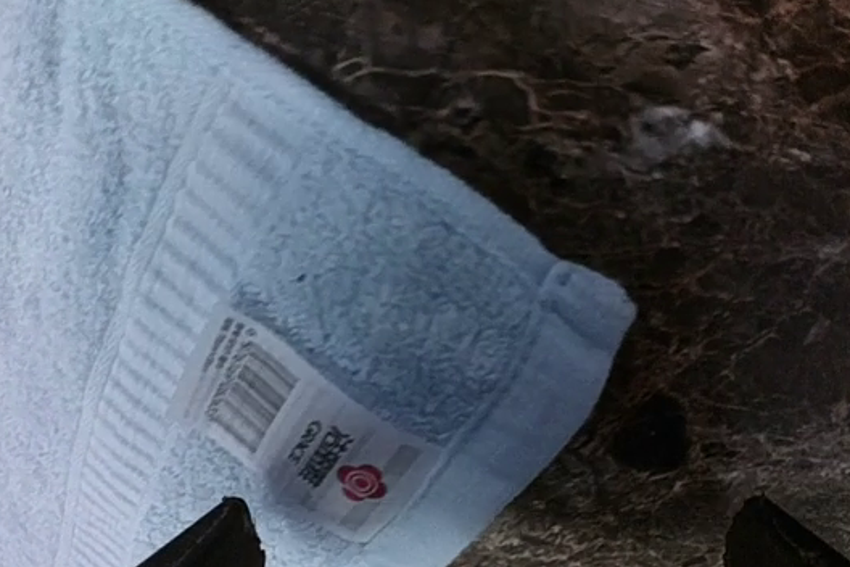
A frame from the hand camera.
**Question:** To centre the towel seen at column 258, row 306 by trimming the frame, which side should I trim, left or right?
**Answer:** Right

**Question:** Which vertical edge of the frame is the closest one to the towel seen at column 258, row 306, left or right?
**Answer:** Left

